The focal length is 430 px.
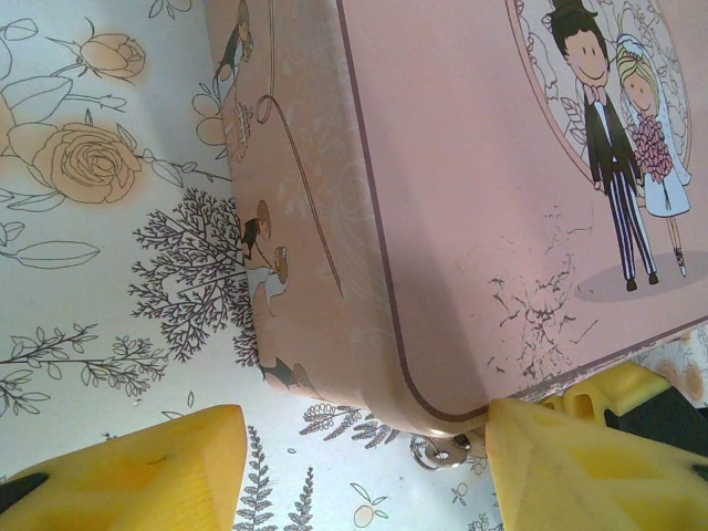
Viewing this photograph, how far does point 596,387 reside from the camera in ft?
0.526

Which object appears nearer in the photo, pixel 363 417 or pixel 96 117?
pixel 96 117

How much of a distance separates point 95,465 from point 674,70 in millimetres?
239

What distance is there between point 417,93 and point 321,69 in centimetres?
2.3

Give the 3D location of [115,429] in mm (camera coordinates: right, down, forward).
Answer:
(-72, 49, 127)

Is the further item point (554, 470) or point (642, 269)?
point (642, 269)

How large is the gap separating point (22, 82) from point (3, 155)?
2.4cm

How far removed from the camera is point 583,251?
0.401ft

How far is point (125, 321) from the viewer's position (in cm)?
13.4

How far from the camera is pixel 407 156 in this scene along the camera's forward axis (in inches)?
3.69

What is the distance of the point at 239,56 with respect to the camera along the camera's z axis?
0.458ft

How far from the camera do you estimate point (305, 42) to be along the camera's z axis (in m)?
0.102

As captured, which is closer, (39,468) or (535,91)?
(39,468)

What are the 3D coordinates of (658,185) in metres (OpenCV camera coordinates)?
(0.110, -0.029, 0.155)

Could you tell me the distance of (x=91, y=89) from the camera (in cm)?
14.0

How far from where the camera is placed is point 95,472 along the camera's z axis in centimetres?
6.7
